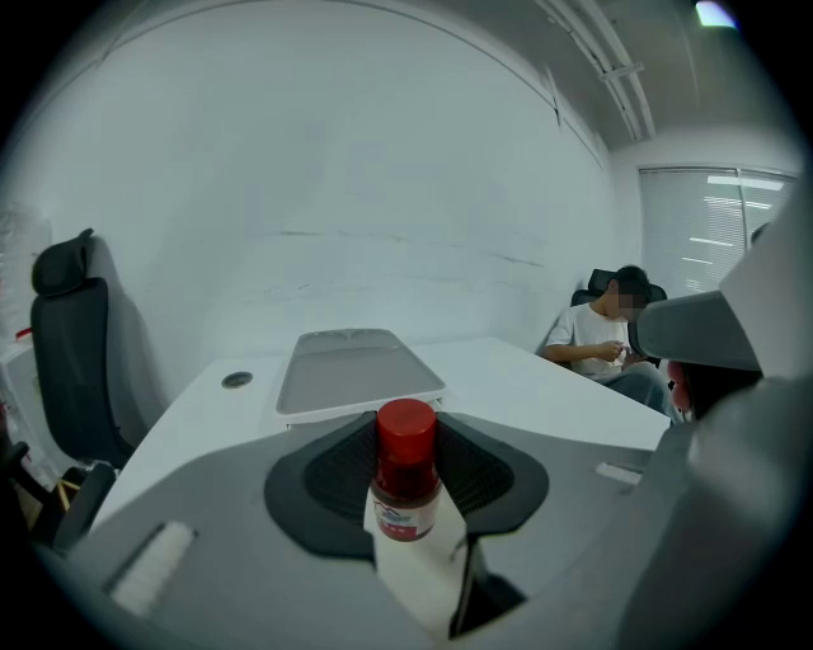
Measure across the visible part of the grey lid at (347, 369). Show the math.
True span ≈ 19.8 cm
Opposite edges: (282, 381), (418, 358)
Span in the image = √((418 − 282)² + (381 − 358)²) = 138 px
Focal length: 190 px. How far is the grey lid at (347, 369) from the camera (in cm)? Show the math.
Distance = focal length × true span / span in the image = 190 × 19.8 / 138 = 27.3 cm
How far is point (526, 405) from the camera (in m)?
0.314
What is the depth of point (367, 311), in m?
0.528
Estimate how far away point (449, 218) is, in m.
0.548
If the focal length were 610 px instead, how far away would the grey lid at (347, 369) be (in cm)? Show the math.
Distance = focal length × true span / span in the image = 610 × 19.8 / 138 = 87.5 cm
